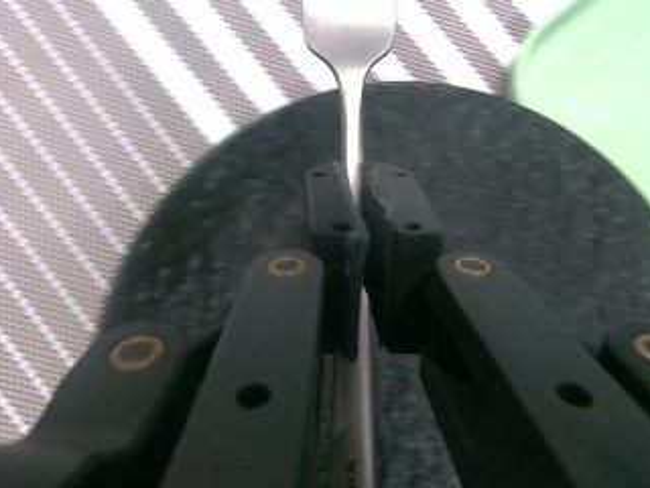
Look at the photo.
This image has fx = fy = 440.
Prompt: From the camera, how far is the dark plate located at <523, 204>?
Response: Approximately 15.8 centimetres

Prompt: distance from camera to the fork located at <348, 41>?
Response: Approximately 12.5 centimetres

Prompt: Depth of the surface at <246, 242> from the viewer?
Response: Approximately 14.9 centimetres

Prompt: I want the one farther from the camera, the surface at <626, 90> or the surface at <622, 358>.
Response: The surface at <626, 90>

Prompt: Quick one: depth of the surface at <33, 222>?
Response: Approximately 15.9 centimetres

